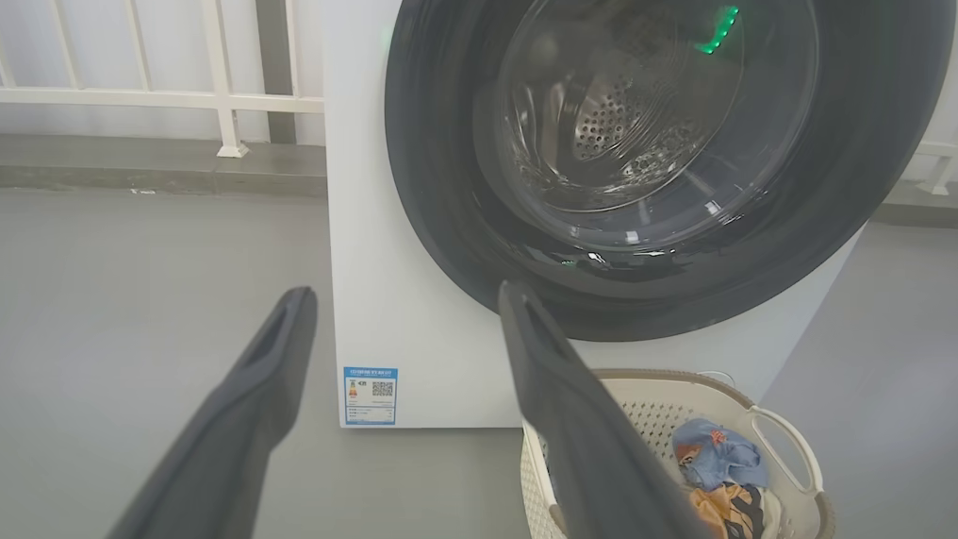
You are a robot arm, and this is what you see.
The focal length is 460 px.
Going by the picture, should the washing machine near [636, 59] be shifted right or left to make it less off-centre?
left
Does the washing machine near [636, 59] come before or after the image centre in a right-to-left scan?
before
